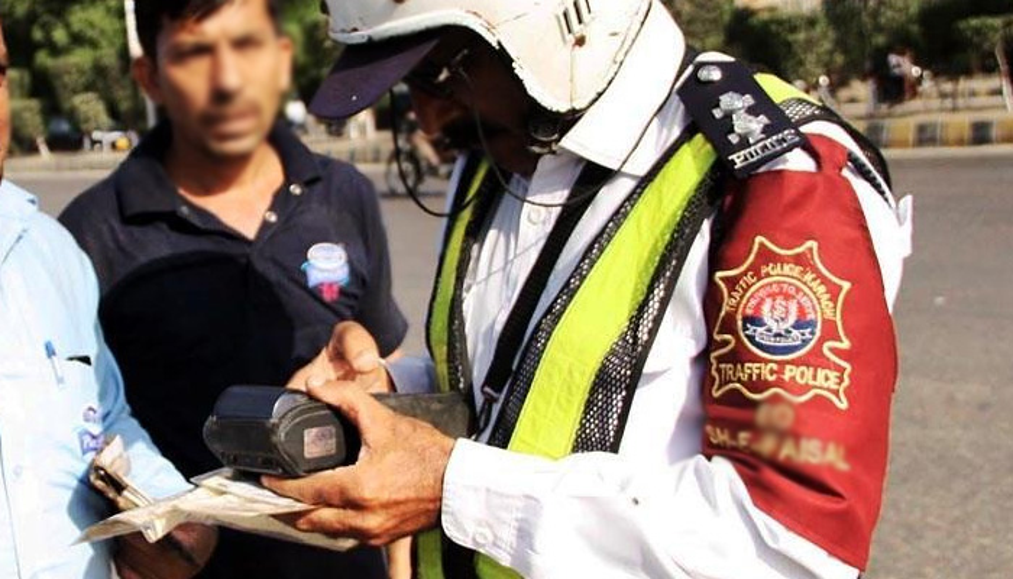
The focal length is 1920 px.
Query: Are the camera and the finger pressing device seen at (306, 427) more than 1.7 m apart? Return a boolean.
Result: false
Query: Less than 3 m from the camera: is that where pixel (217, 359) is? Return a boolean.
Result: true
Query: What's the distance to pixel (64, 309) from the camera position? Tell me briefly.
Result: Depth: 1.57 m.
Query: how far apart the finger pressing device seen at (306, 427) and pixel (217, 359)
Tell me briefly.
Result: 0.49 m or so.
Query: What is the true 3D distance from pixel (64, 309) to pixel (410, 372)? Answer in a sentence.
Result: I get 0.29 m.
